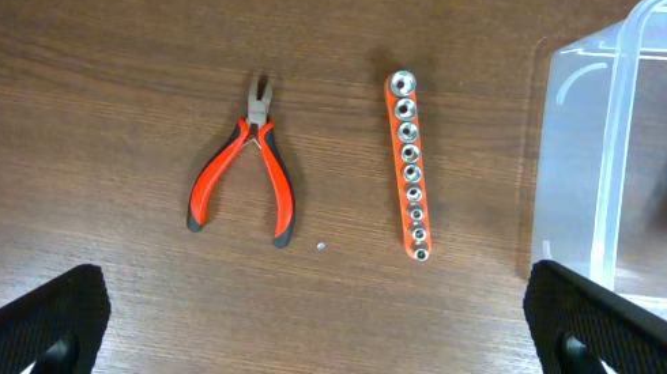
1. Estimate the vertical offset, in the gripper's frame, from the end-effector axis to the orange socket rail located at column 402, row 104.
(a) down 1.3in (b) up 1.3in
a
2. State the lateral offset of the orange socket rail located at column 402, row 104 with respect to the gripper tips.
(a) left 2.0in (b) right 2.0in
b
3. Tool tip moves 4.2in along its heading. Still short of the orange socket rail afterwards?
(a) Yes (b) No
a
